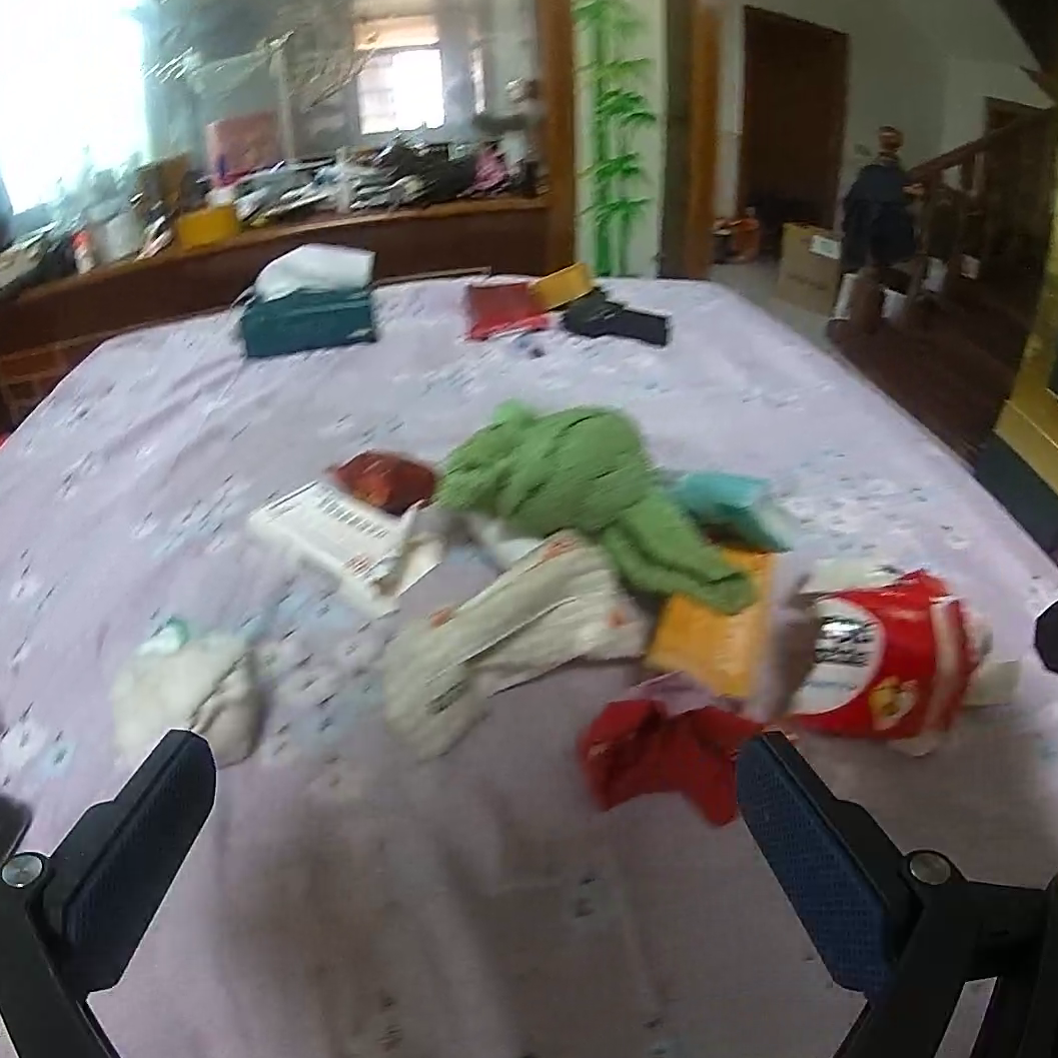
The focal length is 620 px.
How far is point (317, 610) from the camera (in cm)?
32.1
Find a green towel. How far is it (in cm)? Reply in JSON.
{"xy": [572, 482], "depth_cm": 27.3}
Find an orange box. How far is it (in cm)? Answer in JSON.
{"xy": [712, 633], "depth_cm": 26.1}
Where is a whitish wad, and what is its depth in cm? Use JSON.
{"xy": [191, 693], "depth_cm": 21.8}
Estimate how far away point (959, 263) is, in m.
2.242
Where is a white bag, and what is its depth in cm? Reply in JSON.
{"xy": [511, 643], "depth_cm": 26.0}
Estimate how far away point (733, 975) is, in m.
0.166
